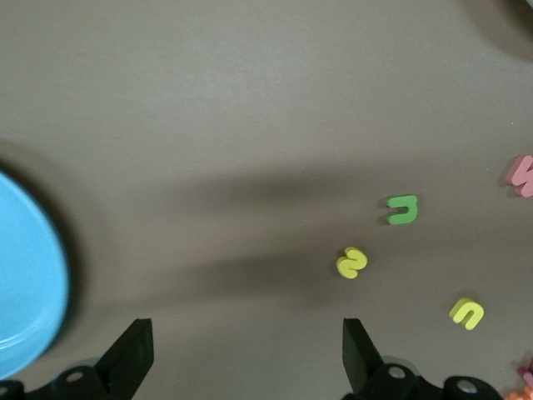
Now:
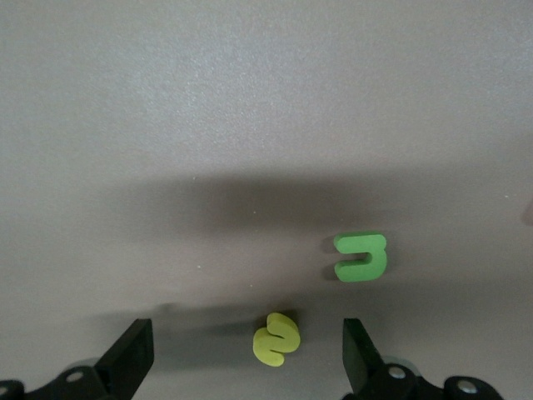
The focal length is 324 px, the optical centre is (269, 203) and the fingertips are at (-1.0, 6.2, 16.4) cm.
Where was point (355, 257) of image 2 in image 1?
[398, 210]
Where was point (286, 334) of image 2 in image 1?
[358, 258]
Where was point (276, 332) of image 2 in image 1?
[351, 256]
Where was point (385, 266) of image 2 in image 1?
[416, 214]
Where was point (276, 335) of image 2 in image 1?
[351, 259]
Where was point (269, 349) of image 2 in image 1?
[347, 268]
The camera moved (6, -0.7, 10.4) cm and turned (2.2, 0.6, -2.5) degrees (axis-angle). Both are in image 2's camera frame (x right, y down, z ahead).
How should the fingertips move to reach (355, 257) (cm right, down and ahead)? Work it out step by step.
In image 1: (398, 210)
Lens distortion: small
Without the rotation = (398, 210) rotated by (-2.2, -0.6, 2.5) degrees = (394, 228)
Disparity in x = 394 - 355 = 39 px
Pixels from centre = 394 - 269 = 125 px
Depth = (focal length * move right - pixels from centre * move ahead) / disparity = (324 * 6 - 125 * 10.4) / 39 = (1944 - 1300) / 39 = 644 / 39 = 16.5 cm
Right of the camera = (x - centre x) * depth / focal length = (355 - 269) * 16.5 / 324 = 4.4 cm
Down from the camera = (y - centre y) * depth / focal length = (257 - 203) * 16.5 / 324 = 2.8 cm
From the fingertips = (right, down, depth) - fingertips = (4.4, 2.8, 16.5) - (-1.0, 6.2, 16.4) = (5.4, -3.4, 0.1) cm
Would closing now pinch that exact spot? no
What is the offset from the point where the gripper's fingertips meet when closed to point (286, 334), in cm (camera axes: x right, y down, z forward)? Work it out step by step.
In image 1: (358, 258)
Lens distortion: small
Without the rotation = (358, 258) rotated by (-2.2, -0.6, 2.5) degrees = (352, 275)
Disparity in x = 352 - 286 = 66 px
Pixels from centre = 352 - 269 = 83 px
Depth = (focal length * move right - pixels from centre * move ahead) / disparity = (324 * 6 - 83 * 10.4) / 66 = (1944 - 863.2) / 66 = 1080.8 / 66 = 16.4 cm
Right of the camera = (x - centre x) * depth / focal length = (286 - 269) * 16.4 / 324 = 0.9 cm
Down from the camera = (y - centre y) * depth / focal length = (334 - 203) * 16.4 / 324 = 6.6 cm
From the fingertips = (right, down, depth) - fingertips = (0.9, 6.6, 16.4) - (-1.0, 6.2, 16.4) = (1.9, 0.4, 0.0) cm
Would closing now pinch that exact spot? yes
